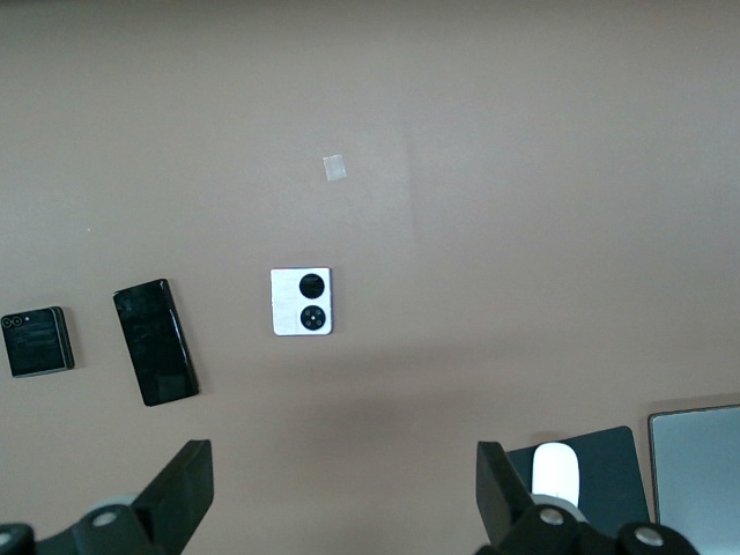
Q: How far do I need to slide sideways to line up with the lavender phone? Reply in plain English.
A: The sideways correction needed to align the end effector with the lavender phone is 80 millimetres to the left.
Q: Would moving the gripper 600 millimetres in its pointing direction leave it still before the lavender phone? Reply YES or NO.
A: NO.
